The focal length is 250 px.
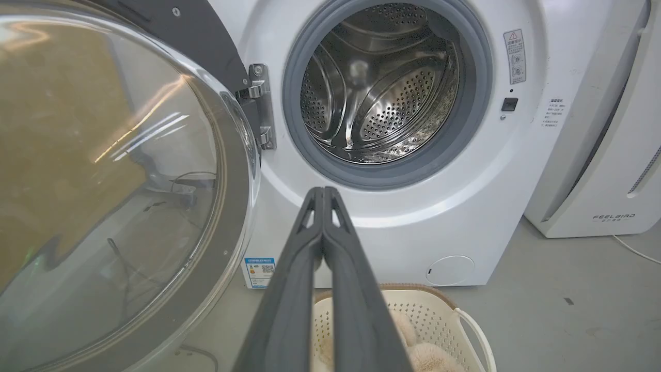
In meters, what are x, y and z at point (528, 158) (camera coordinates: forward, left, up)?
(0.432, -0.356, 0.037)

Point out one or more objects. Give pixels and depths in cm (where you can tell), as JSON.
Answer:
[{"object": "white washing machine", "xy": [465, 170], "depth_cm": 46.8}, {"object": "cream basket", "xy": [465, 320]}]

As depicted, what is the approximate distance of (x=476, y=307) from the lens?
0.603m

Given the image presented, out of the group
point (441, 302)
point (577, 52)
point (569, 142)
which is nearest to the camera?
point (577, 52)

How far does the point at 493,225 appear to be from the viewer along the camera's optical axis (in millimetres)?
513

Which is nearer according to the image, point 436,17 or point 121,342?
point 121,342

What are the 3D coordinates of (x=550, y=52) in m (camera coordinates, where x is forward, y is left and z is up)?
(0.345, -0.325, 0.184)

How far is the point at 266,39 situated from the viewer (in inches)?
14.28

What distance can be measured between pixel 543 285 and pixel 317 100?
0.809 metres

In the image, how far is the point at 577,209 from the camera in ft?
2.288

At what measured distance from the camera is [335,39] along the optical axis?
67.1cm

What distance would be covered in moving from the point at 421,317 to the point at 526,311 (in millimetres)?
310

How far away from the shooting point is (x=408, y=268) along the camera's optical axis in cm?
58.0

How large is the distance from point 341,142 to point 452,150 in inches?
17.08

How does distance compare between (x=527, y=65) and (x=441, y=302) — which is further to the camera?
(x=441, y=302)

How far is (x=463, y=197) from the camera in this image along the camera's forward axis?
1.584 ft

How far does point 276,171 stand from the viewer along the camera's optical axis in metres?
0.469

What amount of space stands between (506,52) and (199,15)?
1.366ft
